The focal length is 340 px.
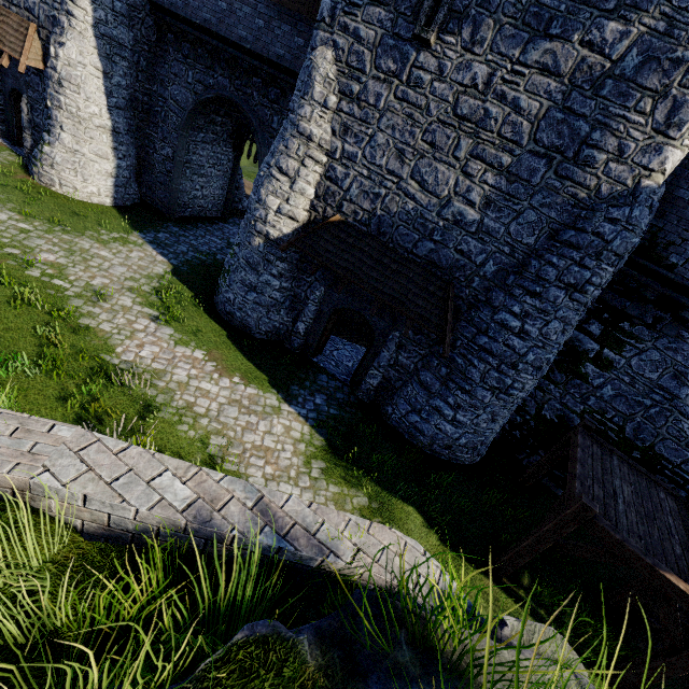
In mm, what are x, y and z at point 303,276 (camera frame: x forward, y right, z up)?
(12469, -1500, 2474)

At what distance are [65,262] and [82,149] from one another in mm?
6722

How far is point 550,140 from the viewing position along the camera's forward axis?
826cm

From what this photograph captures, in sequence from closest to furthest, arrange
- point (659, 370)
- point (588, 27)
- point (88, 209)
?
1. point (588, 27)
2. point (659, 370)
3. point (88, 209)

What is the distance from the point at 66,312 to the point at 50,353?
5.62 feet

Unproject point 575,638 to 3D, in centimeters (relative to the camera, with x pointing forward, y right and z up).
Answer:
(802, 537, -685)

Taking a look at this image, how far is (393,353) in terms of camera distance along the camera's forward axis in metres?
11.9

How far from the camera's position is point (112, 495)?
2559 mm

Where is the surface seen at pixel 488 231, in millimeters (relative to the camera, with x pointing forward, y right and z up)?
(9469, 3950, 3092)

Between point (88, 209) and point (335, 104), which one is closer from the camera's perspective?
point (335, 104)

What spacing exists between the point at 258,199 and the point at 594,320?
1139cm

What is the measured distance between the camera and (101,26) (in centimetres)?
1359

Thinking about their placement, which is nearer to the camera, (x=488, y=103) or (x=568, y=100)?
(x=568, y=100)

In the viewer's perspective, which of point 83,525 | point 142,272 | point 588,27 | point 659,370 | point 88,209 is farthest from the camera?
point 88,209

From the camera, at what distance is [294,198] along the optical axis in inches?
443

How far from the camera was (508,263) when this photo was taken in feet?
31.2

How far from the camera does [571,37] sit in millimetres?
7543

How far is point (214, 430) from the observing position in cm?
918

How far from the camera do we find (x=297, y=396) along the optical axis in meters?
11.5

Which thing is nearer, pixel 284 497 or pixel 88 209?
pixel 284 497

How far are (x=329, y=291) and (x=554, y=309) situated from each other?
6.89 metres

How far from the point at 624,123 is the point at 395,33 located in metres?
5.93

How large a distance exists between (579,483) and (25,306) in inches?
599
